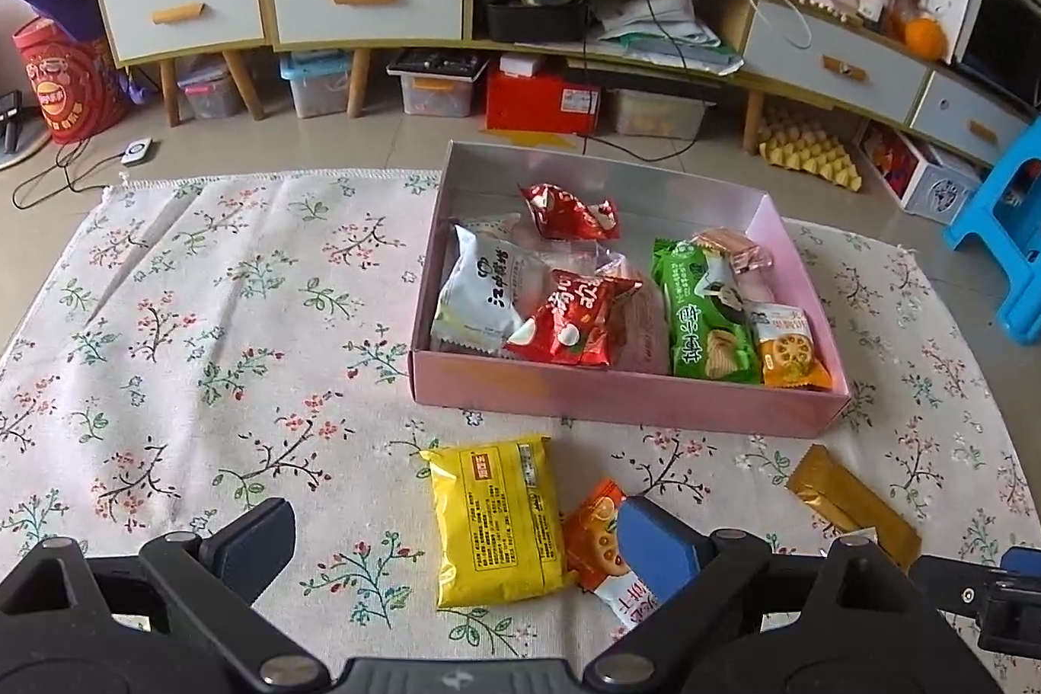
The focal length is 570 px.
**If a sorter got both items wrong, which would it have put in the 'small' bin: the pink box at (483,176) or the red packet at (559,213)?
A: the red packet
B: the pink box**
B

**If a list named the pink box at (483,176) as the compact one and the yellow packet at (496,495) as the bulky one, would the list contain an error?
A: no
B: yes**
B

